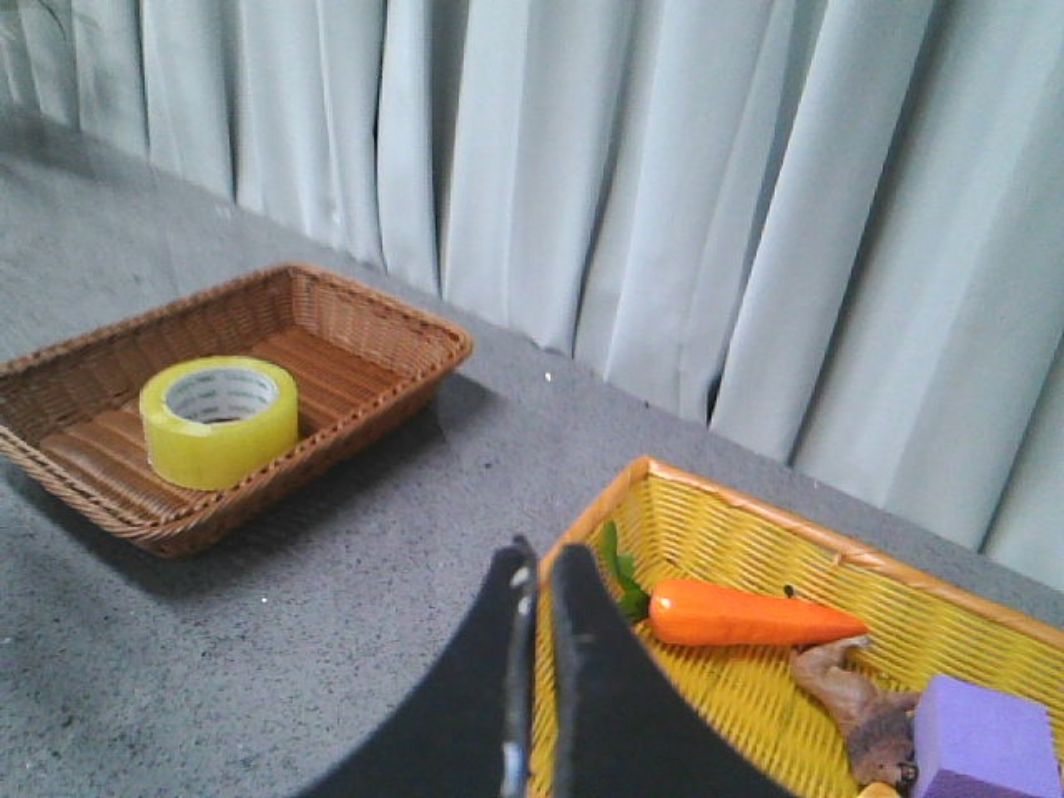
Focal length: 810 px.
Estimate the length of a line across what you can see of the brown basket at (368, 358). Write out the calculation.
Physical span ≈ 33.6 cm
Edge pixels: (37, 480), (458, 327)
Span in the image = sqrt((458 - 37)^2 + (480 - 327)^2) = 448 px
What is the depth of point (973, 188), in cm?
57.0
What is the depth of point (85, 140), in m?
1.20
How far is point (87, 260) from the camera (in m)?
0.89
